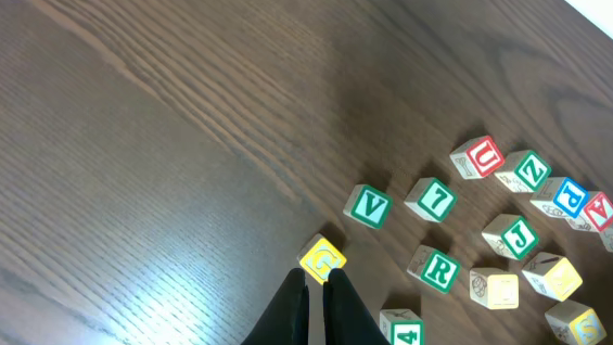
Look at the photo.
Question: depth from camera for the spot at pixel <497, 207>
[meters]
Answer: Approx. 0.350 m.

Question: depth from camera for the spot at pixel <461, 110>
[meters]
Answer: Approx. 0.351 m.

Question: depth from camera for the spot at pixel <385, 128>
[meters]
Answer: Approx. 0.342 m.

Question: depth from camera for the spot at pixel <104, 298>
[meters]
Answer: Approx. 0.307 m.

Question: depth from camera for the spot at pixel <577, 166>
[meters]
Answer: Approx. 0.362 m.

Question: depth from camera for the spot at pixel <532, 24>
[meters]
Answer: Approx. 0.365 m.

